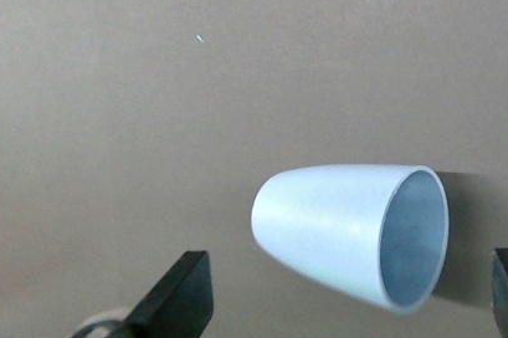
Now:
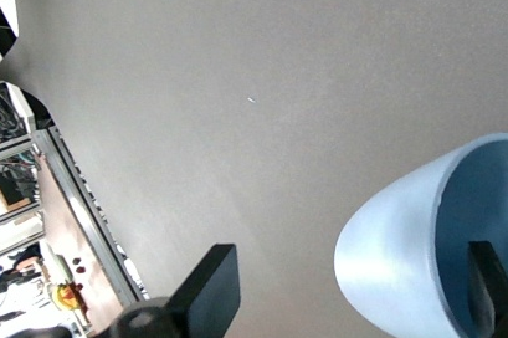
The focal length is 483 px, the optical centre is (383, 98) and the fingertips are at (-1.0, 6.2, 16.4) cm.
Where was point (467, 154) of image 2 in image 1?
[409, 174]
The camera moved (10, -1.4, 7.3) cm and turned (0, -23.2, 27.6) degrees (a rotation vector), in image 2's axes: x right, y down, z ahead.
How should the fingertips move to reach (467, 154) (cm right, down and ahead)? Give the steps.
Same point in image 1: (409, 174)
Lens distortion: small
Corrected for the turn = (409, 174) rotated by (0, 23.2, -27.6) degrees = (652, 110)
Shift in x = 652 − 467 = 185 px
Pixels from centre = 652 − 383 = 269 px
Depth = (focal length × move right − pixels from centre × move ahead) ÷ shift = (483 × 10 − 269 × 7.3) ÷ 185 = (4830 − 1963.7) ÷ 185 = 2866.3 ÷ 185 = 15.5 cm
Right of the camera = (x − centre x) × depth ÷ focal length = (467 − 383) × 15.5 ÷ 483 = 2.7 cm
Down from the camera = (y − centre y) × depth ÷ focal length = (154 − 98) × 15.5 ÷ 483 = 1.8 cm
Offset = (right, down, depth) − fingertips = (2.7, 1.8, 15.5) − (-1.0, 6.2, 16.4) = (3.7, -4.4, -0.9) cm
Would the fingertips close on that exact spot? no
